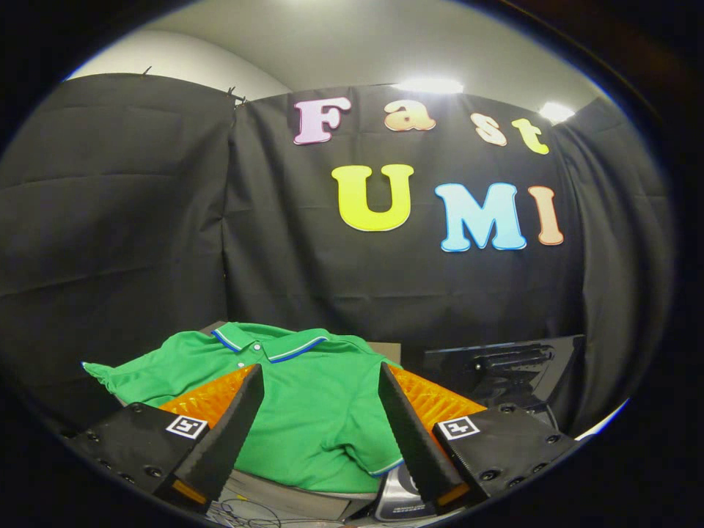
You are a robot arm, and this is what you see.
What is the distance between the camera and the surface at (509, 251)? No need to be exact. 82 centimetres
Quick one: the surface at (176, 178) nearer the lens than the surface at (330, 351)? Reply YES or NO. NO
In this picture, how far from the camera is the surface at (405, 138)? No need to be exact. 92 centimetres
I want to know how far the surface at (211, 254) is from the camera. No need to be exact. 86 centimetres
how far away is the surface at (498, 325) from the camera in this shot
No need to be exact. 84 centimetres
